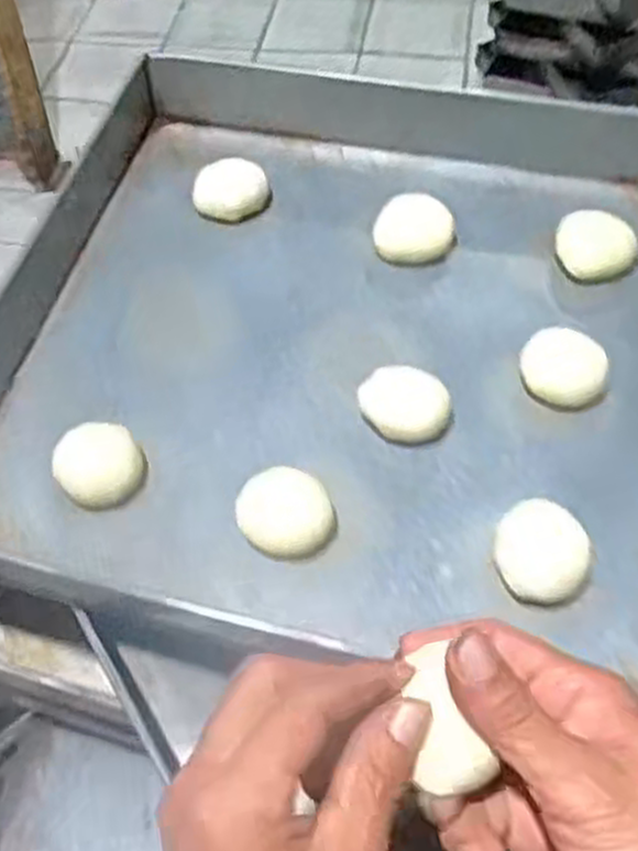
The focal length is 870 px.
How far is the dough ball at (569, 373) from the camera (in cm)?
55.3
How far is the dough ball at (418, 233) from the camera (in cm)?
64.1
